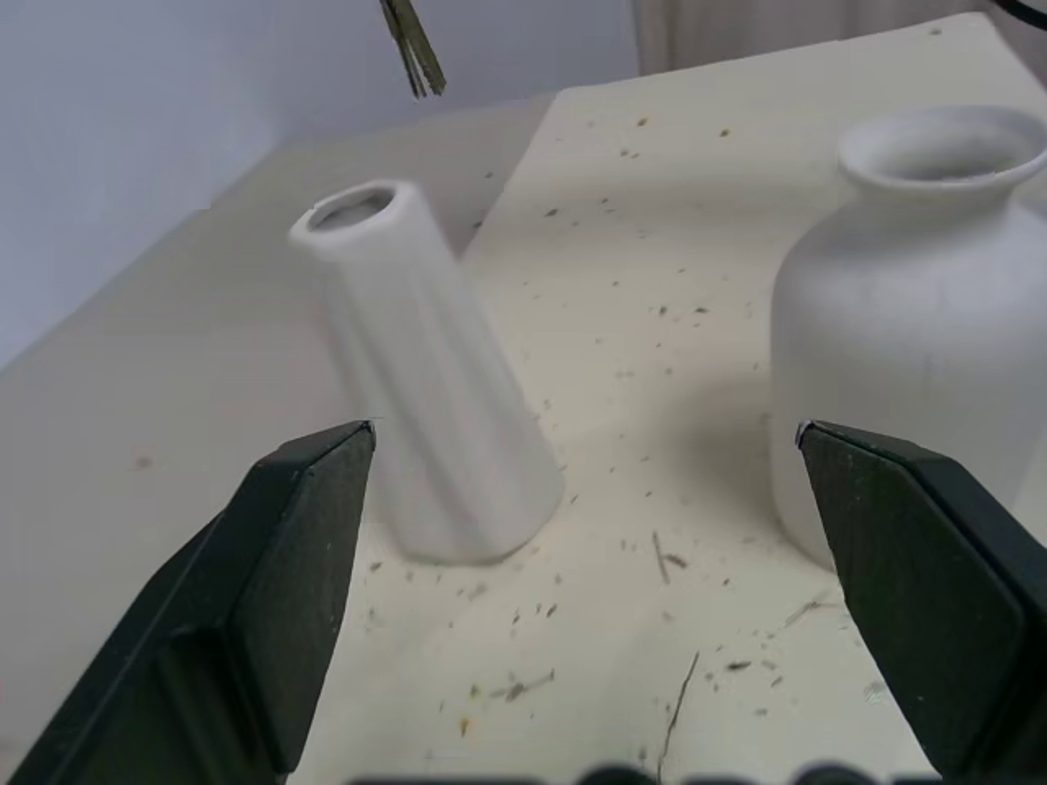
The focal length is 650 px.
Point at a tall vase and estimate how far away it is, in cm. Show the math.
Location: (467, 483)
Opposite edges: (324, 202), (499, 557)
Size in pixels = sqrt((499 - 324)**2 + (557 - 202)**2) = 396 px
Real size ~ 13.0 cm
Distance from the camera = focal length * real size / size in pixels = 650 * 13.0 / 396 = 21.3 cm
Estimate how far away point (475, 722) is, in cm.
18.8
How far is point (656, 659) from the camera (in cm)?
18.7
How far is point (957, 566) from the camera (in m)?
0.067
